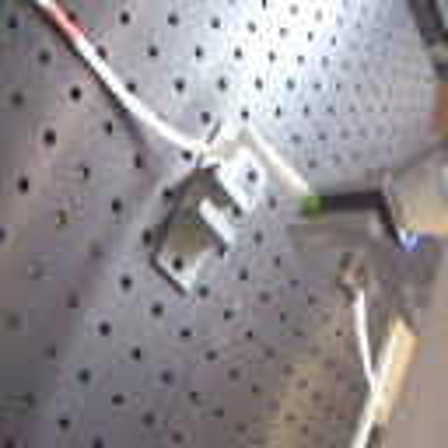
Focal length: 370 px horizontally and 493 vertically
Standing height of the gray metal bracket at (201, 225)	29 mm
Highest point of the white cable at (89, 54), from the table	43 mm
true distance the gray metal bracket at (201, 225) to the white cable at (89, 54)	102 mm
